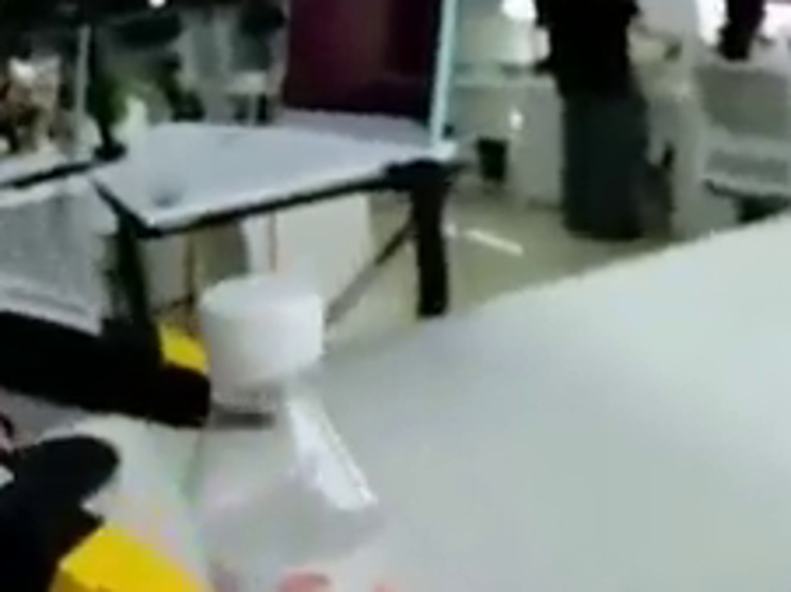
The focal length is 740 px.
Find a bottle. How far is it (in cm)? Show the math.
Location: (278, 488)
Edges: (208, 549), (379, 511)
Span in the image = √((379 − 208)² + (549 − 511)²) = 175 px
Physical span ≈ 4.6 cm
Distance from the camera = focal length × physical span ÷ span in the image = 740 × 4.6 ÷ 175 = 19.5 cm
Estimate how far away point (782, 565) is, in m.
0.294
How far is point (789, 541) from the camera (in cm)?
30.9
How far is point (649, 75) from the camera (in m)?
3.046
